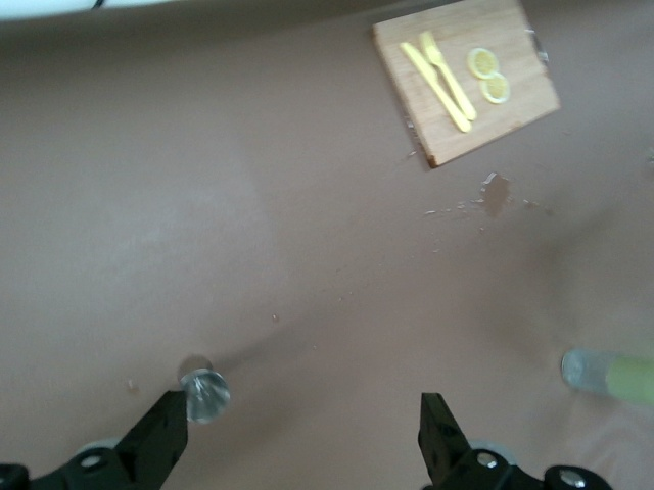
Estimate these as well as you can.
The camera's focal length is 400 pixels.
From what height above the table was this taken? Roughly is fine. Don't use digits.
fifty-two centimetres
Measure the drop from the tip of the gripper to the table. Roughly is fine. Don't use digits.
thirty-six centimetres
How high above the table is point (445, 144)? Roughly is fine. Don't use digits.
two centimetres
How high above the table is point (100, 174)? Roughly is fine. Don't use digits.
zero centimetres
